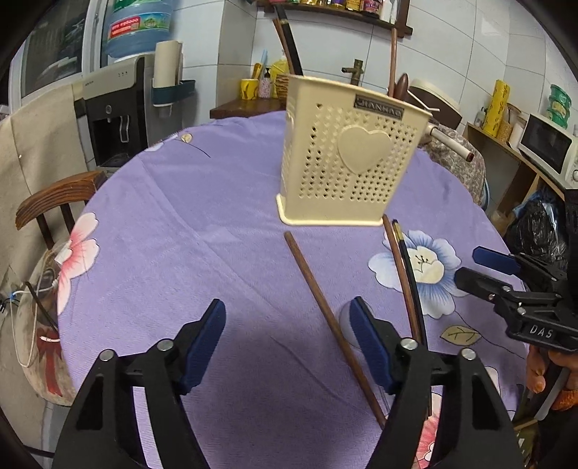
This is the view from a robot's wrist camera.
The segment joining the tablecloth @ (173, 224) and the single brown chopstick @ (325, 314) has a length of 7 inches.
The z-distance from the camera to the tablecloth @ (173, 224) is 9 inches.
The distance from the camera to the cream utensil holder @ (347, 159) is 8 inches.
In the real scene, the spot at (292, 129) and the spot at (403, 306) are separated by 8 inches, point to point.
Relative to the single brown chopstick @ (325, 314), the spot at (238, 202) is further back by 4 inches.
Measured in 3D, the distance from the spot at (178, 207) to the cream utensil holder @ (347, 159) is 8 inches.
